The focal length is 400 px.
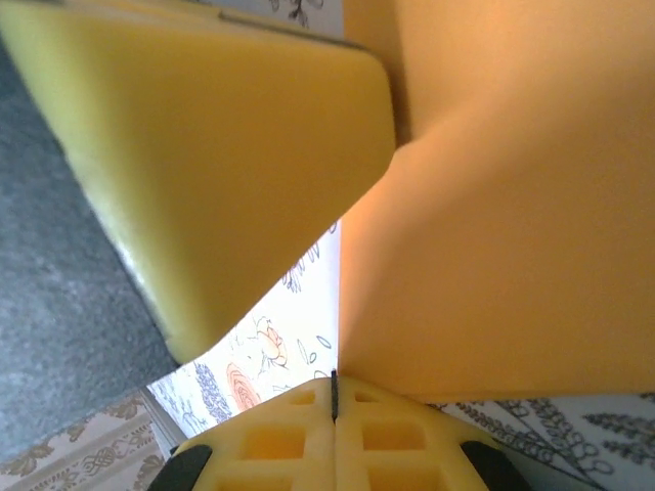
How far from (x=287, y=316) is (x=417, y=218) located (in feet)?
0.191

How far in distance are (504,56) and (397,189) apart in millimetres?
24

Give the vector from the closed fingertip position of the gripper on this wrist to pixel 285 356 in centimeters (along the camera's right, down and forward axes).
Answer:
(-1.5, -0.3, 2.5)

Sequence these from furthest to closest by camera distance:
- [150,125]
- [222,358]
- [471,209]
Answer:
1. [222,358]
2. [471,209]
3. [150,125]

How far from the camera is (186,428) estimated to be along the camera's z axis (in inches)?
13.36

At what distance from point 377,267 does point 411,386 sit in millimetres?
24

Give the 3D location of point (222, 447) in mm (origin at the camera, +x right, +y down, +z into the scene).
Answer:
(-17, 32, 62)

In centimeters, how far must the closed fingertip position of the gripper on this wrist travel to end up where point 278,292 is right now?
3.1

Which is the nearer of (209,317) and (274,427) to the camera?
(209,317)

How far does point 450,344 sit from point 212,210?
0.145 ft

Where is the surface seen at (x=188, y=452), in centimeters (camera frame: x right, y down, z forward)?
(-2.2, 3.2, 6.0)

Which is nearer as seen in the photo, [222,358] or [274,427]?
[274,427]

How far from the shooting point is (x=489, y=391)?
61 mm

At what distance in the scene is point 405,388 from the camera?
76mm

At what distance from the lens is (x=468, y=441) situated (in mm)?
63

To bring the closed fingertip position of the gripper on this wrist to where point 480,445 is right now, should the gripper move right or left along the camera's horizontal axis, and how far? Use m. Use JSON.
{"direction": "right", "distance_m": 0.022}

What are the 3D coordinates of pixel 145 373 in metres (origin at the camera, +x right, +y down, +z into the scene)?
(-0.020, 0.014, 0.044)

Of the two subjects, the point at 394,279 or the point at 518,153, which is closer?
the point at 518,153

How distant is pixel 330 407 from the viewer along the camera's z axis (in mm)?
75

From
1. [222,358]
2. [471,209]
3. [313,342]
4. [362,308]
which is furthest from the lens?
[222,358]

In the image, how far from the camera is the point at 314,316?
0.315 ft

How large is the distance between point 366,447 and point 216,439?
0.082ft

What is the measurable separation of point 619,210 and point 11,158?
0.178ft

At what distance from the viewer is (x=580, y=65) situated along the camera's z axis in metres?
0.038

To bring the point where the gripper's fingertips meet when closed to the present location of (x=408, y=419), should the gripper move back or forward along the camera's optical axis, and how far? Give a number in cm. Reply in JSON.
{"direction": "back", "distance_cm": 2.3}

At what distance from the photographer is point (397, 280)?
68mm

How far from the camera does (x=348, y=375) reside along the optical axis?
0.297ft
